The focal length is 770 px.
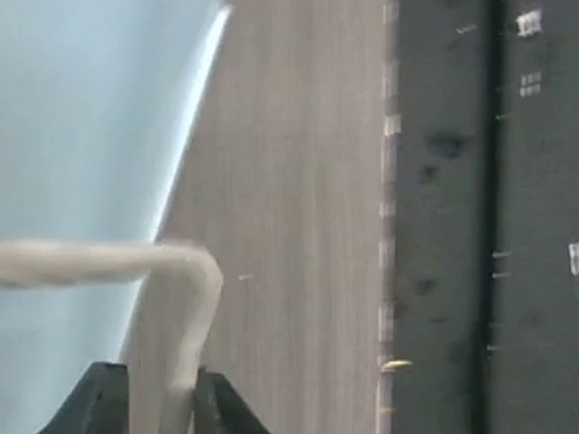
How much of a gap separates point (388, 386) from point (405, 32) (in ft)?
0.47

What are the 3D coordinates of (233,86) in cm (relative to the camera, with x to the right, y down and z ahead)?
(-2.3, -5.3, 32.0)

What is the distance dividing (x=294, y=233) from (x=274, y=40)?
0.08 m

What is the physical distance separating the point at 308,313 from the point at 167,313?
5.9 centimetres

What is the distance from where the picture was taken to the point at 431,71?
0.32m

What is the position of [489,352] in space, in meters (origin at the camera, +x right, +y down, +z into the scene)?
(0.080, 0.055, 0.321)

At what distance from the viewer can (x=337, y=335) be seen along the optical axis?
322 mm

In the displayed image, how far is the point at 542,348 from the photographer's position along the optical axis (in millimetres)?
319

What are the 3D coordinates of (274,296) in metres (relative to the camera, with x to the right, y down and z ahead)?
(-0.007, 0.033, 0.322)

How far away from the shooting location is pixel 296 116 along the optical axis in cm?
32.1

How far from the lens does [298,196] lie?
1.054 ft

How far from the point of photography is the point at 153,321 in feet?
1.06

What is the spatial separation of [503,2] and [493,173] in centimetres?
6.5

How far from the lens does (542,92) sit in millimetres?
318

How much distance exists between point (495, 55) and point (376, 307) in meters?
0.11

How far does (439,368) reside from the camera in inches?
12.83

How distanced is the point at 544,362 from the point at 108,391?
0.783 feet

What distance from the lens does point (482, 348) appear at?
32.4 cm
